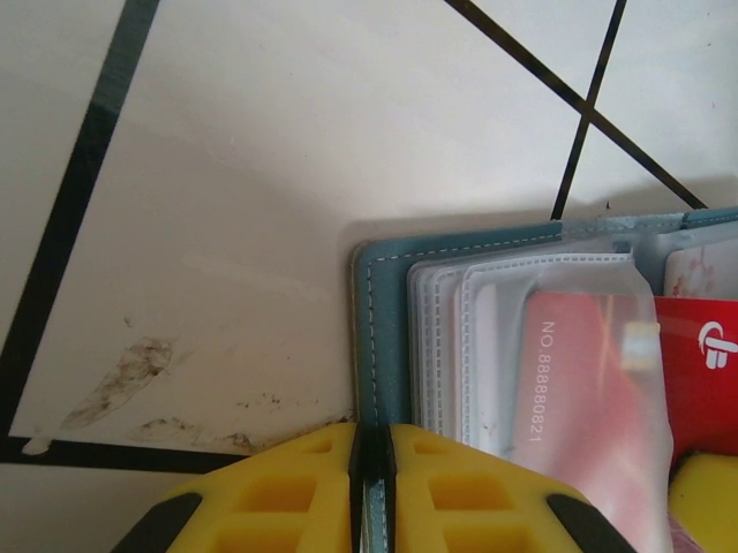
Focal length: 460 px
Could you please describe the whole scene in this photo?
A teal card holder with clear plastic sleeves lies open on a pale tiled surface with dark lines between the tiles. A red card is tucked partly into one of the sleeves, and there are some brownish smudges on the tile to the left. Yellow gripper fingers with black parts reach in from the bottom edge.
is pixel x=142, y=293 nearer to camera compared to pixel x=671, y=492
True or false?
True.
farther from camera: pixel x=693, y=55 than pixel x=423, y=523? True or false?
True.
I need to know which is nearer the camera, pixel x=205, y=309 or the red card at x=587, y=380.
Pixel x=205, y=309.
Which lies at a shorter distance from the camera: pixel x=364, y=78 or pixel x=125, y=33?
Pixel x=125, y=33.
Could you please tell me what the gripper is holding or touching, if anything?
The gripper's fingertips are closed at the stitched left edge of the teal card holder, and they appear to be pinching it.
